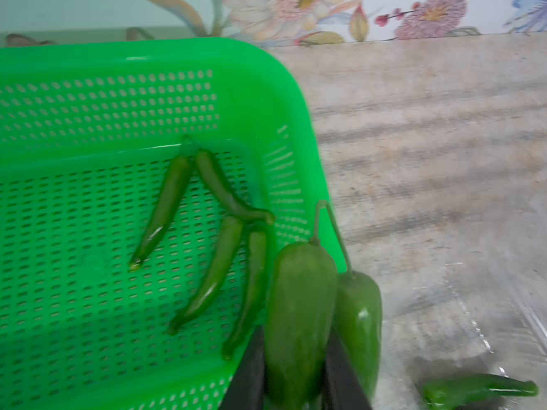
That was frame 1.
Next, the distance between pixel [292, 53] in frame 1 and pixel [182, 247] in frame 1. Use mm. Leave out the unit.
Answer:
243
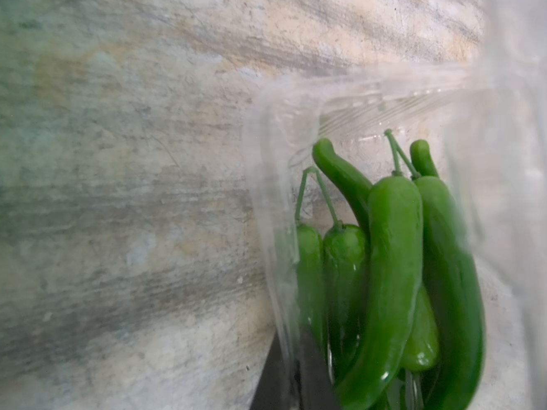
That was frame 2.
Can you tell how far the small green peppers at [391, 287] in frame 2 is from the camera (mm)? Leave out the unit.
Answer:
84
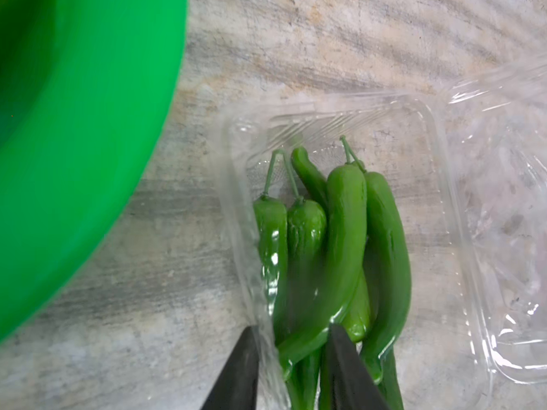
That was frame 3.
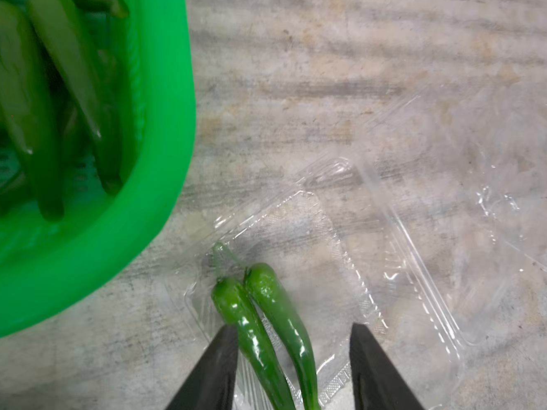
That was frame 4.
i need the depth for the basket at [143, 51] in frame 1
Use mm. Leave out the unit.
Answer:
205
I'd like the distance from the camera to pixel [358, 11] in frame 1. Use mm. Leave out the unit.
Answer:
296
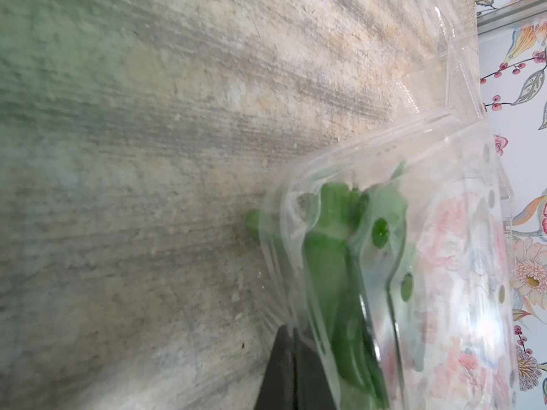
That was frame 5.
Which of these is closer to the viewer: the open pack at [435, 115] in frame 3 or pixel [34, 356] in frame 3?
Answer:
pixel [34, 356] in frame 3
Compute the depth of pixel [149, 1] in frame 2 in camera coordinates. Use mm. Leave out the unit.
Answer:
117
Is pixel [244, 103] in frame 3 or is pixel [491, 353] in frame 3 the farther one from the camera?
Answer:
pixel [491, 353] in frame 3
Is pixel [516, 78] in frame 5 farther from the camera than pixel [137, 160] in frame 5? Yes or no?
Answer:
Yes
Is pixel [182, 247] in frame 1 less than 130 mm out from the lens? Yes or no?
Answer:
No
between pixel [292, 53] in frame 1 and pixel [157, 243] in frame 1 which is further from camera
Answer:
pixel [292, 53] in frame 1
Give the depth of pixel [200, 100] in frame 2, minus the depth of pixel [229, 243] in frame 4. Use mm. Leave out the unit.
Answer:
-74
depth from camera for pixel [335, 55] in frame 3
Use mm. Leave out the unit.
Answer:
187
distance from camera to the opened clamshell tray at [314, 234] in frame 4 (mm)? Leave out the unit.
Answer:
219
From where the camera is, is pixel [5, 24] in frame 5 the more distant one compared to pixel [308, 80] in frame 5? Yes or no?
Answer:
No
